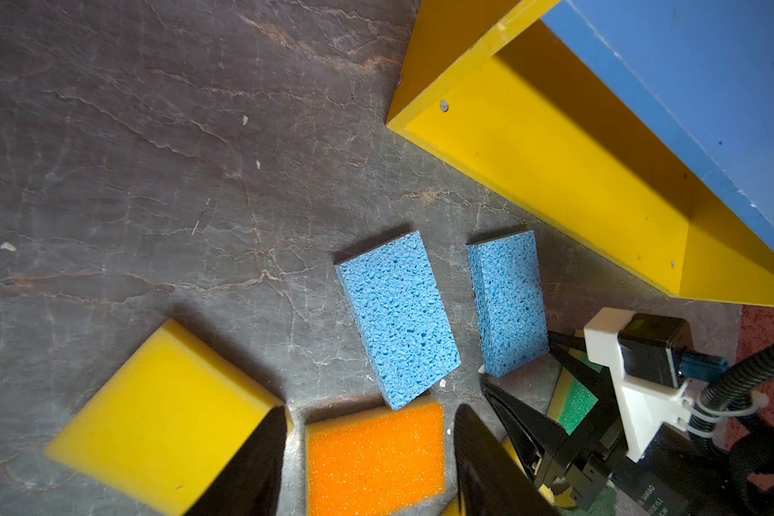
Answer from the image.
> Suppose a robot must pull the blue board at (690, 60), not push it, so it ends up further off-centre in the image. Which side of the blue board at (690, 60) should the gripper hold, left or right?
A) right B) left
A
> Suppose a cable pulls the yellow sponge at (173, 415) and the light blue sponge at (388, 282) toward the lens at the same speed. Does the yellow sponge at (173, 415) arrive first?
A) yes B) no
A
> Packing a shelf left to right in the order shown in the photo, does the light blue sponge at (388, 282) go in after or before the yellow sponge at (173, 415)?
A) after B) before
A
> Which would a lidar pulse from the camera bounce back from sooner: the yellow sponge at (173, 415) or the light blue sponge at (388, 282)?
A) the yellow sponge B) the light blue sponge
A
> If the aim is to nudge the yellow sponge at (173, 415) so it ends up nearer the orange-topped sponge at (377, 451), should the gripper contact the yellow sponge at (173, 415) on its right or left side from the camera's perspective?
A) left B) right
A
